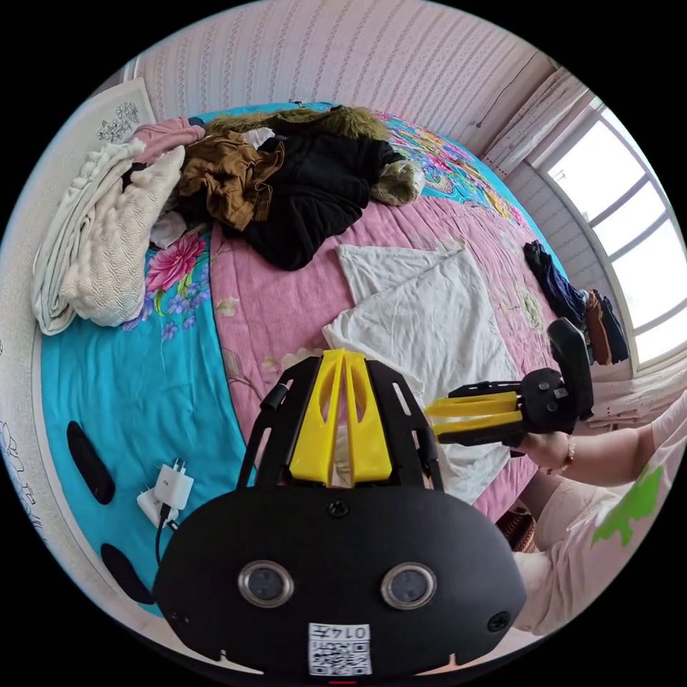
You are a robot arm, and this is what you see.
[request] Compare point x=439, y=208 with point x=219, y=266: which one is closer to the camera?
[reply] point x=219, y=266
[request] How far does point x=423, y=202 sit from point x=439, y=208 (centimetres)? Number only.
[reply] 6.9
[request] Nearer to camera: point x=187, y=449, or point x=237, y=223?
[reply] point x=187, y=449
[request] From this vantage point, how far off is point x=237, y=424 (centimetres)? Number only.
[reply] 26.7
